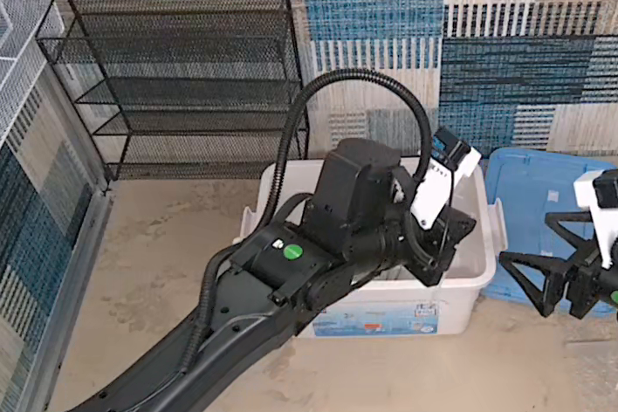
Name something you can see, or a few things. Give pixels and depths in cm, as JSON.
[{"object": "black wire shelf rack", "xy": [161, 75], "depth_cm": 111.7}]
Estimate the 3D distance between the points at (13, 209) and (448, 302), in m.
0.660
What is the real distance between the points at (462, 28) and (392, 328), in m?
0.495
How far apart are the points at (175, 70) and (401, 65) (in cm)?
38.3
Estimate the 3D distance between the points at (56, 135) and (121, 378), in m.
0.820
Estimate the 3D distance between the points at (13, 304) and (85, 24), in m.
0.432
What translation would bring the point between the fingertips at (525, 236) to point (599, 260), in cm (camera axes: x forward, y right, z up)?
-8.6, 5.6, -2.3
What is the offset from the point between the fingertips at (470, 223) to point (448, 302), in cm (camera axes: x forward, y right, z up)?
17.4, -1.1, -10.7
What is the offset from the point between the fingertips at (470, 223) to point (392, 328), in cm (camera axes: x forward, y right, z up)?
23.1, -8.8, -15.2
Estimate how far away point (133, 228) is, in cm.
113.9
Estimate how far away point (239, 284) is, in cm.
51.7
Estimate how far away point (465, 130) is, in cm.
122.9
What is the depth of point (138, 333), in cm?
101.5
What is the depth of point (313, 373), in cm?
95.6
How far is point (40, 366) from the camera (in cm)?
102.5
